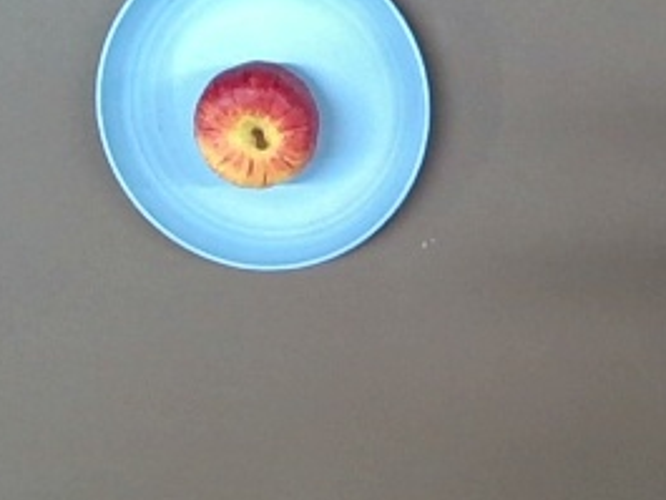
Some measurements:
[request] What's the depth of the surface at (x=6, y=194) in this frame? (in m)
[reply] Approximately 0.651 m
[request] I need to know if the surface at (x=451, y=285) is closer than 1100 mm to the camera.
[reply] Yes
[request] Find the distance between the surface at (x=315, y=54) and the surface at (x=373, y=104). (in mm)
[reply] Approximately 46 mm
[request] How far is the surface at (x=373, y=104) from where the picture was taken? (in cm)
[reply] Approximately 59.3 cm
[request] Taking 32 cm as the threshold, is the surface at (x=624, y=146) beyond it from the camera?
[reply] Yes
